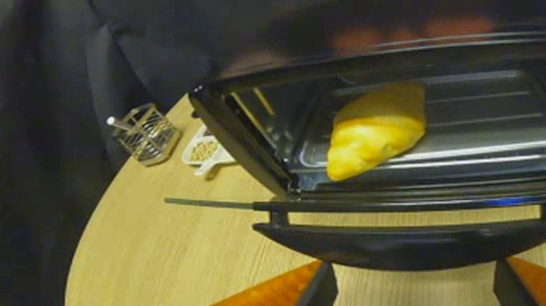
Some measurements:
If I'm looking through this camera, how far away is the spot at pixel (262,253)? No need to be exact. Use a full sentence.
The camera sees the spot at pixel (262,253) at a depth of 14 inches.
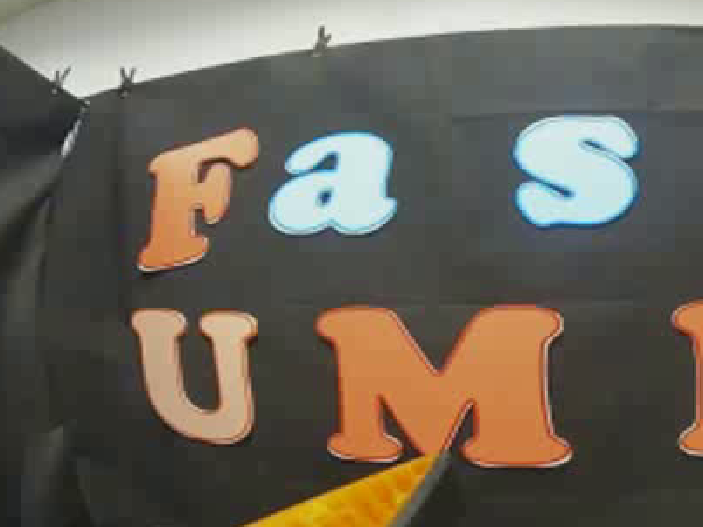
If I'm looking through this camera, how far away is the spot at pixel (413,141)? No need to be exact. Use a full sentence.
The camera sees the spot at pixel (413,141) at a depth of 41 inches.
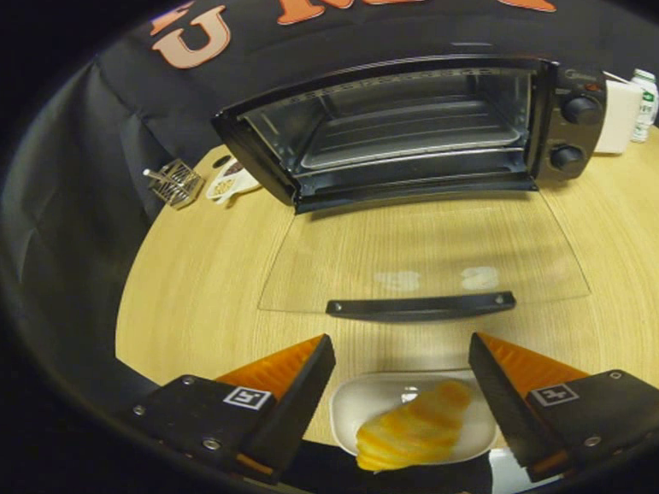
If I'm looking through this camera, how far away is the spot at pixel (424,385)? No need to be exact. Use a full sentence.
The camera sees the spot at pixel (424,385) at a depth of 8 inches.
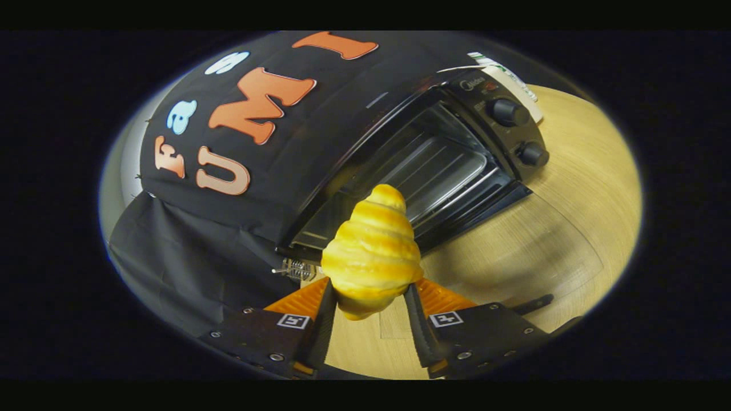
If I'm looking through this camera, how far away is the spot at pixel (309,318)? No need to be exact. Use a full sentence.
The camera sees the spot at pixel (309,318) at a depth of 3 inches.
